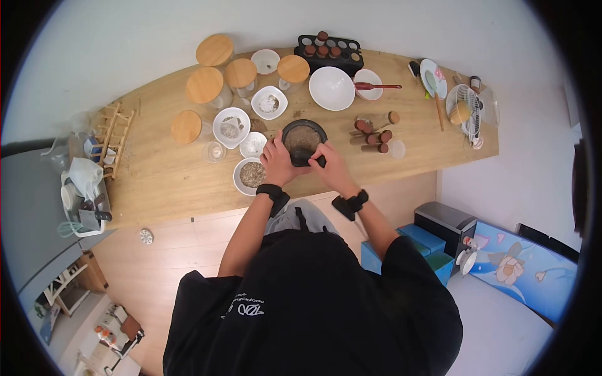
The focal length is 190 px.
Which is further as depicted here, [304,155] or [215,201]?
[215,201]

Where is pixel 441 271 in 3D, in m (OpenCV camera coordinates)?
(1.052, 0.595, 0.964)

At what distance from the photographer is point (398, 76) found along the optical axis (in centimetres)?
61.2

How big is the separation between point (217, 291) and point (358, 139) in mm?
608

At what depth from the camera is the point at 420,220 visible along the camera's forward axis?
1584 millimetres

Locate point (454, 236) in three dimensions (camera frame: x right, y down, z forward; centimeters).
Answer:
(132.0, 39.9, 112.0)

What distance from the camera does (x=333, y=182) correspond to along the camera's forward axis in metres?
0.432

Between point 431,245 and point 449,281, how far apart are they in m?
0.375

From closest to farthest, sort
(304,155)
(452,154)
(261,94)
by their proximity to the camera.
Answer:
(304,155)
(261,94)
(452,154)

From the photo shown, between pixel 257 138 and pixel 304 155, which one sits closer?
pixel 304 155

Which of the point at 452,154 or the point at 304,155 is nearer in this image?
the point at 304,155

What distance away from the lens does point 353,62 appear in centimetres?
50.1

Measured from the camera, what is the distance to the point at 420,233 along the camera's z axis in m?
1.486

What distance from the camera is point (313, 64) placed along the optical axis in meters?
0.497

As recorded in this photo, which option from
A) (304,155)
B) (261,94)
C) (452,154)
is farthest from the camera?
(452,154)

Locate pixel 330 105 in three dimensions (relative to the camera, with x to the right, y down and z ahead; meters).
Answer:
(0.122, -0.270, 0.585)

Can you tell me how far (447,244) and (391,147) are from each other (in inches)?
51.39

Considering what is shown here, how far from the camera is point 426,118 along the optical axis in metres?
0.663

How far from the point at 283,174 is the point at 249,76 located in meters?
0.270

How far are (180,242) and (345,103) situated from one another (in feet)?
5.110

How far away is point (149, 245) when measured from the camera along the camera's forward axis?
133.4 cm

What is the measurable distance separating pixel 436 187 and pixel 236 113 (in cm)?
214.2

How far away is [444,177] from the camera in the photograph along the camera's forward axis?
5.209 feet
